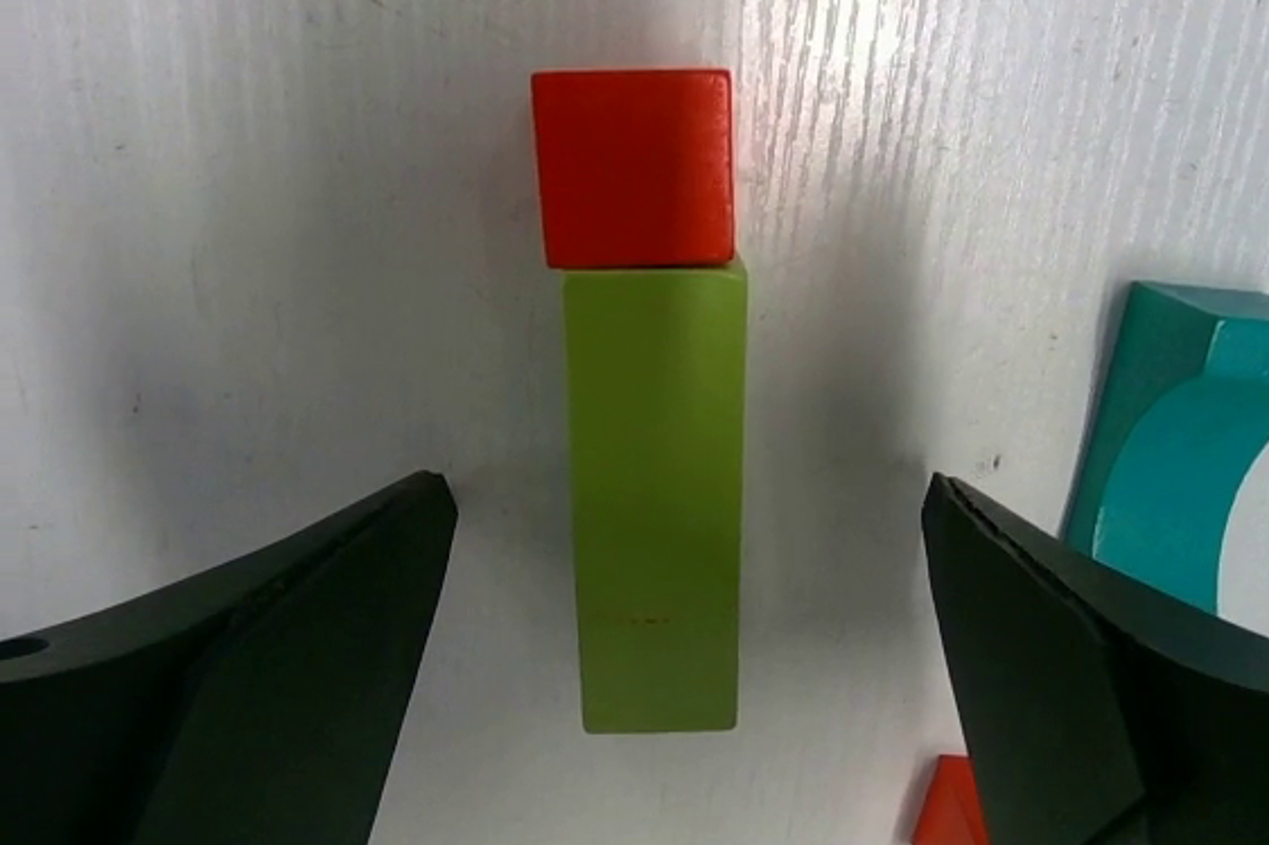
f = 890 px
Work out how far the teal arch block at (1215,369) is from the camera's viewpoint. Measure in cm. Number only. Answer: 13
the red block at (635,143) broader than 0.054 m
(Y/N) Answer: N.
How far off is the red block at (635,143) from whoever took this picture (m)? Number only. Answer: 0.11
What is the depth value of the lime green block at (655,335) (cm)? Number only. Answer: 12
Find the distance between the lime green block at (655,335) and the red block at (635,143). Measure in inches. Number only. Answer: 1
